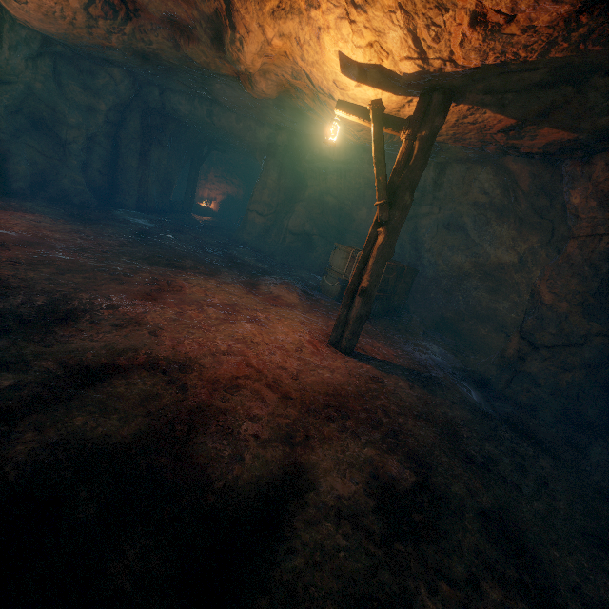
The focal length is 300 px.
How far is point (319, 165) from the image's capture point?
12.6 meters

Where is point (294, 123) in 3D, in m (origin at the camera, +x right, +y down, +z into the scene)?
(-0.36, -6.56, 11.02)

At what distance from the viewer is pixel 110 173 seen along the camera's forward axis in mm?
13719

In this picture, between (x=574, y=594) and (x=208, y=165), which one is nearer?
(x=574, y=594)

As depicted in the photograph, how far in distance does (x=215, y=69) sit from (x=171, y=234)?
6042 mm

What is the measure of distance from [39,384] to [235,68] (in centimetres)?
736

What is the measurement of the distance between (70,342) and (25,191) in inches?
397

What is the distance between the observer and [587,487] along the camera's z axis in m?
4.24

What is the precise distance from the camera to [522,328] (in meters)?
6.57

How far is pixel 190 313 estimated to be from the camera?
5.45 m

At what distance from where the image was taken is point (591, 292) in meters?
5.88

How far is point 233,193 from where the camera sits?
22.7 meters

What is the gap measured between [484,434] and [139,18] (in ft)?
34.9

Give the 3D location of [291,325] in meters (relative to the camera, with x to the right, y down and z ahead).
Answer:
(-0.27, 0.44, 6.32)

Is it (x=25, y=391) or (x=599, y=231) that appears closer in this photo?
(x=25, y=391)

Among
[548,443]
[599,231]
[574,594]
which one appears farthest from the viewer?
[599,231]

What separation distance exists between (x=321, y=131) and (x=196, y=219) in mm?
9724

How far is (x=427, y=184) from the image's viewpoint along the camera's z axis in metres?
10.9

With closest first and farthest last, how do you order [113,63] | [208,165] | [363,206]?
1. [113,63]
2. [363,206]
3. [208,165]

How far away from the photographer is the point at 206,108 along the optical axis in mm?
12500

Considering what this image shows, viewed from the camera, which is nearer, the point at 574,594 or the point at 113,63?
the point at 574,594

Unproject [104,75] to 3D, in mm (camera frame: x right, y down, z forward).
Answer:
(-7056, -8062, 10727)

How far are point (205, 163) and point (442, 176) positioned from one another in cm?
1778
